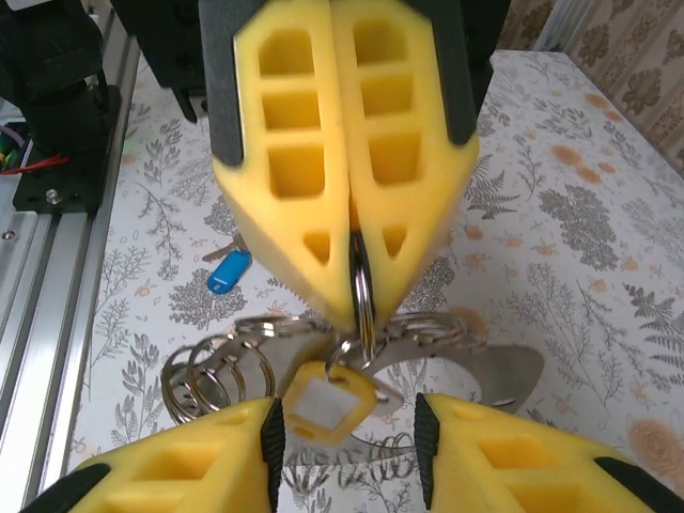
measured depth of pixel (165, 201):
41.4cm
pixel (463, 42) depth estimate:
8.2cm
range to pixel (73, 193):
39.0cm
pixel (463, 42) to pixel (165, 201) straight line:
38.8cm
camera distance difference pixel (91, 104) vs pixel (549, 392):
6.0cm
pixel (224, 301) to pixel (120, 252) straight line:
10.8cm
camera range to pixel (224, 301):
35.6cm
